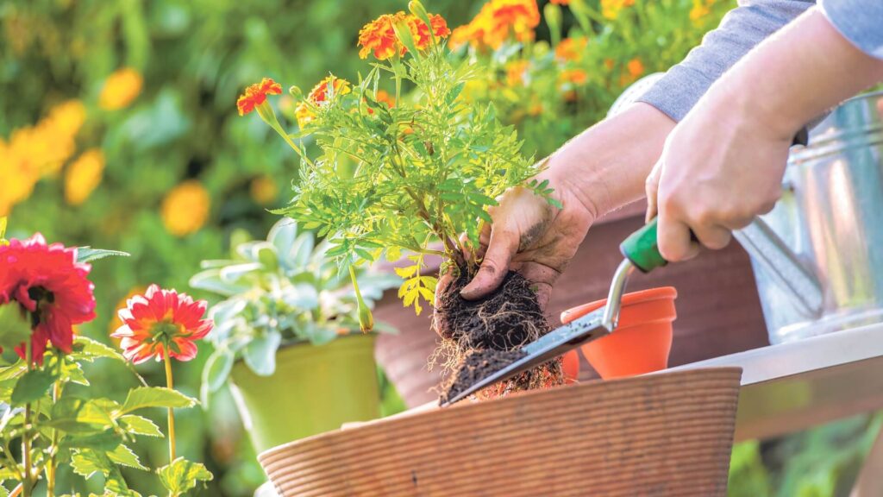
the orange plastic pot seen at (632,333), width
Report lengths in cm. Around 9.2 centimeters across.
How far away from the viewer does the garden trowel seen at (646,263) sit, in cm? The depth is 109.4 centimeters.
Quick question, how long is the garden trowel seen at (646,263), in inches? I'd guess 10.6 inches.
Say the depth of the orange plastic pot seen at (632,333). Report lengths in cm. Depth: 127.7 centimeters.
